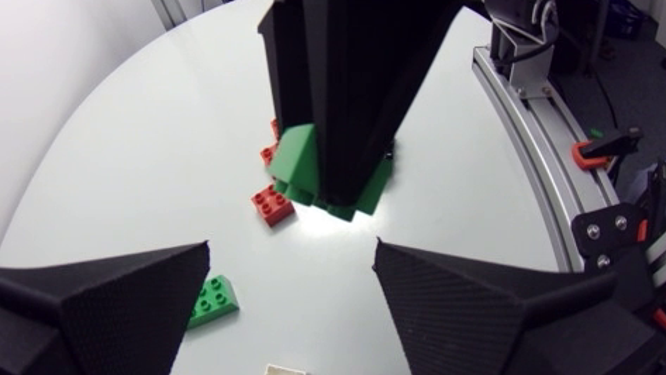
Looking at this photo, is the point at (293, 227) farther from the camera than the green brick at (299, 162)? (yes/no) yes
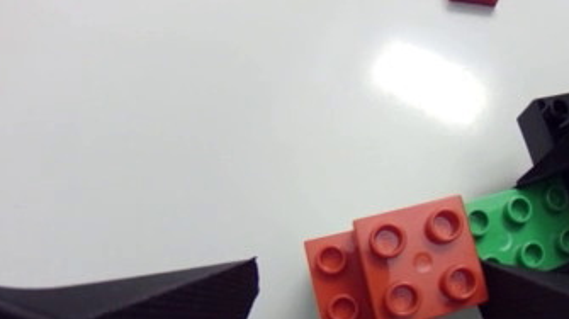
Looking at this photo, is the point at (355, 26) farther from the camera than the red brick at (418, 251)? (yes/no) yes
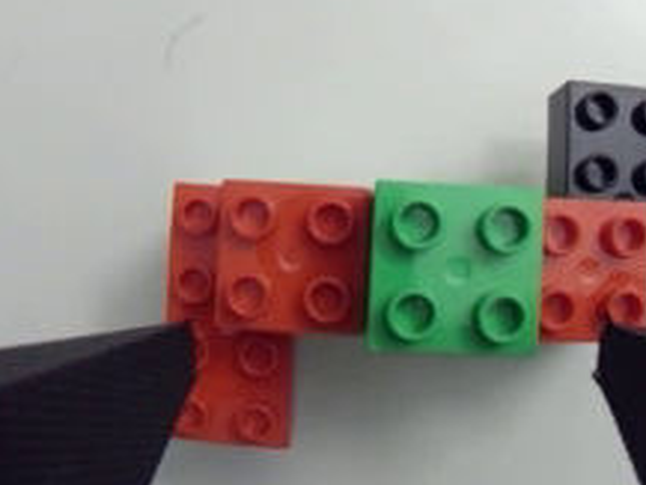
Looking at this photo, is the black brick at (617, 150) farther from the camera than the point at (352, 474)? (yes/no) no
